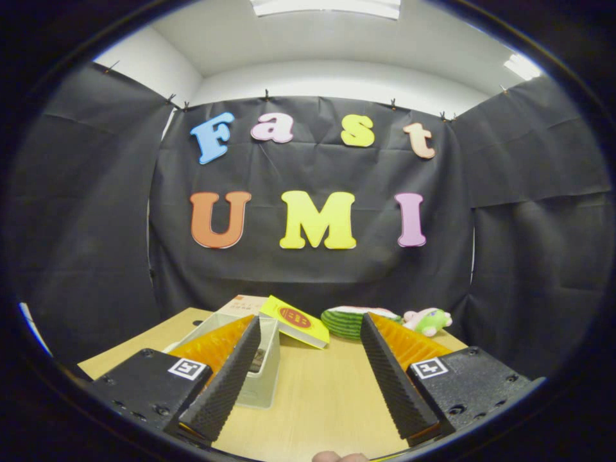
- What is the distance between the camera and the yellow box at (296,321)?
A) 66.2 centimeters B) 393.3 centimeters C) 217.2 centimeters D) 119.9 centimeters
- A
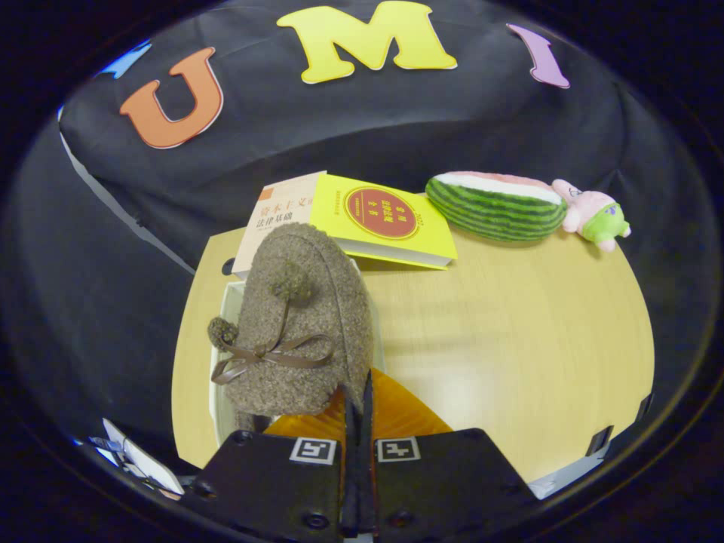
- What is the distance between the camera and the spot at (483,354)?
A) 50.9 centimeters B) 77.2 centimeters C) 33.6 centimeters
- C
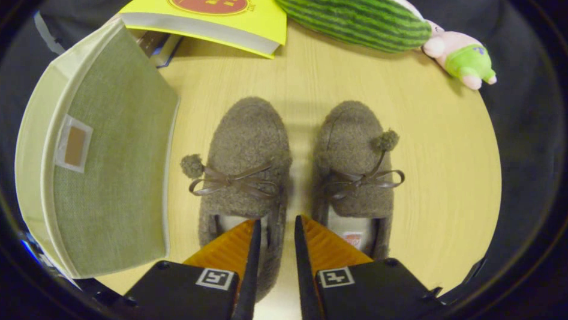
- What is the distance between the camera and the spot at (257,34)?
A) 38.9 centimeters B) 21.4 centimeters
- B
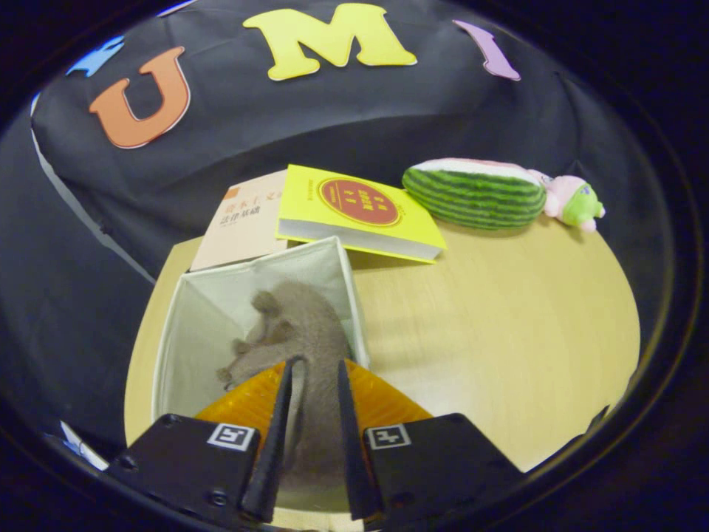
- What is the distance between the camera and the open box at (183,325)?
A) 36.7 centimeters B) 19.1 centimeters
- B
